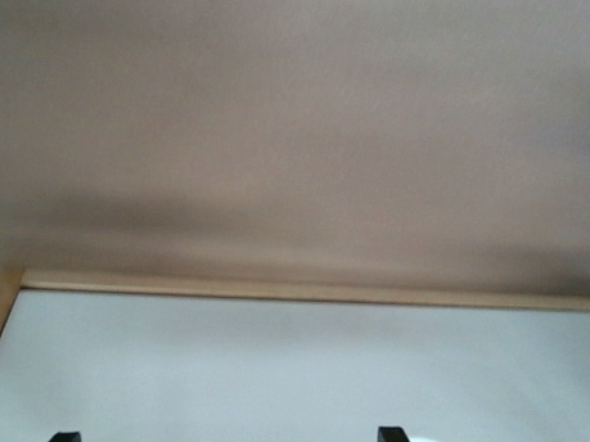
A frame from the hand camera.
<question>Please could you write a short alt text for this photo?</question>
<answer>A slightly blurry close-up of two plain surfaces separated by a thin strip, with gripper tips at the bottom edge.</answer>
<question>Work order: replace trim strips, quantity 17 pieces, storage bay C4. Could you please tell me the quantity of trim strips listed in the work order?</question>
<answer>17 pieces</answer>
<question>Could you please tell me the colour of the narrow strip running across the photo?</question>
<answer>The strip is a light tan, wood-like colour.</answer>
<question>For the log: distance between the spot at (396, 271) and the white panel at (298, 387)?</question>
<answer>9.0 cm</answer>
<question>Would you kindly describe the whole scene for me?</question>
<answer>The upper part of the photo is filled by a plain brownish-grey surface with soft shadows near its lower edge. Beneath it, a light wood-coloured strip runs across the view, with a pale, whitish panel below. Two dark tips, likely the gripper's, show at the bottom edge.</answer>
